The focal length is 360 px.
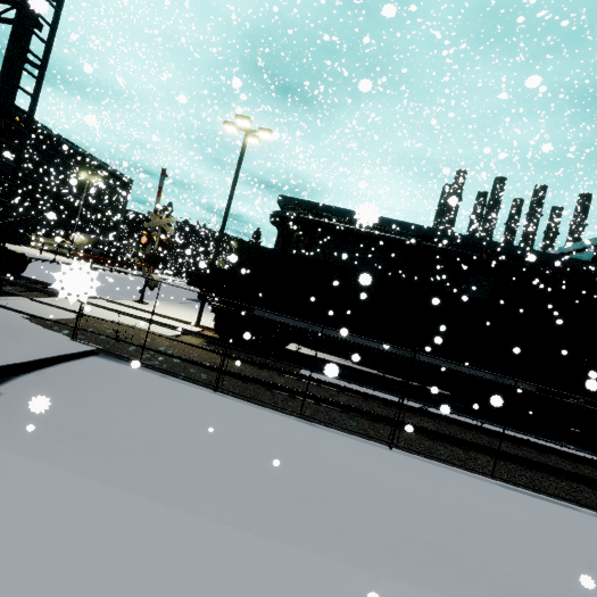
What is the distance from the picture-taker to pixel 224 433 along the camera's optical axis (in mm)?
6585

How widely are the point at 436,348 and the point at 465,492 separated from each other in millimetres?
6836

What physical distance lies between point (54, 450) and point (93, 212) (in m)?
59.6

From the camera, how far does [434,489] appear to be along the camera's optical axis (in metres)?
6.71

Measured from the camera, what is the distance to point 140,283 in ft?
118

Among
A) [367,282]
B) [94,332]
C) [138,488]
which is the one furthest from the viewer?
[94,332]

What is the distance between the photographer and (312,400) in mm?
9392

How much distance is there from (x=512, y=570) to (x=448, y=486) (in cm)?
177

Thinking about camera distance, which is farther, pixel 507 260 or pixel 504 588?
pixel 507 260

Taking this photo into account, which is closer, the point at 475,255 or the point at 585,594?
the point at 585,594

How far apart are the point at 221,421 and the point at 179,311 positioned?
580 inches

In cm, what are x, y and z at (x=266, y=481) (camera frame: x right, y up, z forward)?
(-51, -284, 570)

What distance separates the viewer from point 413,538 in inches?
212

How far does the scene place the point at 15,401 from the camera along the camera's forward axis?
19.6 feet

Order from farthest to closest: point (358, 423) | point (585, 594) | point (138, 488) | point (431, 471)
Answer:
point (358, 423) → point (431, 471) → point (585, 594) → point (138, 488)

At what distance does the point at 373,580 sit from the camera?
12.3 ft

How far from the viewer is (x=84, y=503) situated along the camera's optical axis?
3.57 m

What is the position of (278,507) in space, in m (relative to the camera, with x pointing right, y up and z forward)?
(-0.31, -2.99, 5.26)

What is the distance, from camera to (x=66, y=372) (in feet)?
24.4

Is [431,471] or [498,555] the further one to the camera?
[431,471]

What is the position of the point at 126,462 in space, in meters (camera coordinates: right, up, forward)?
(-2.50, -2.38, 5.21)

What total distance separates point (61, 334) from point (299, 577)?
8.71 meters

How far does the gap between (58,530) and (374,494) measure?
4.49m
